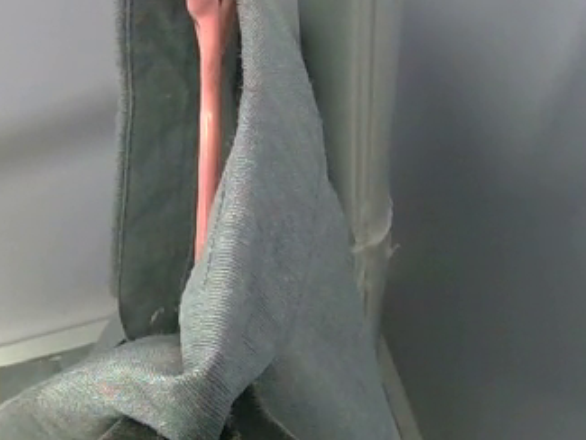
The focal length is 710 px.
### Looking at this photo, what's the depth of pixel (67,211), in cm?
52.6 cm

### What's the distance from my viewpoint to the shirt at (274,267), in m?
0.121 m

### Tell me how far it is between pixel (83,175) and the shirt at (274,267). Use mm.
411 mm

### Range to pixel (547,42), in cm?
28.1 cm

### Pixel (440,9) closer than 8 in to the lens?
no

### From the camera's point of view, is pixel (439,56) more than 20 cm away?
yes

